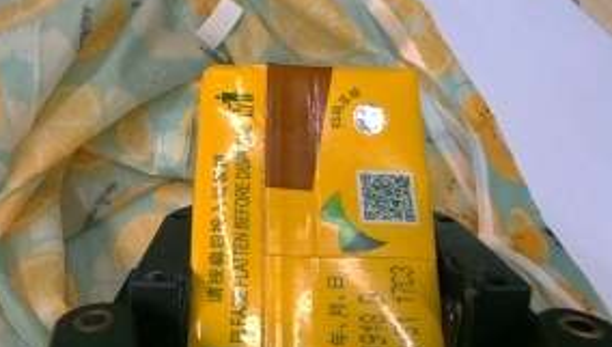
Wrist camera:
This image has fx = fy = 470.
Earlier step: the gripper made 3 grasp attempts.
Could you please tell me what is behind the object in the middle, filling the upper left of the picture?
It is a light blue-green fabric printed with yellow and orange citrus slices.
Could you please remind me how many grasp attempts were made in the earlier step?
3 grasp attempts
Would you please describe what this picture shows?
A yellow carton with Chinese and English print and a QR code sits between two black gripper jaws, above a fruit-patterned cloth and a white surface.
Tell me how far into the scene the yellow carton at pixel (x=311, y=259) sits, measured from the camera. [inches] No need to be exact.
I'd estimate 3 in.
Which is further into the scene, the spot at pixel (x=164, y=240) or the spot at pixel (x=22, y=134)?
The spot at pixel (x=22, y=134), I'd say.
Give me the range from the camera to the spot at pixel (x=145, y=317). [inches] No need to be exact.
Depth: 3 in.
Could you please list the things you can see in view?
I can see a yellow carton, black gripper jaws, a patterned cloth and a white surface.
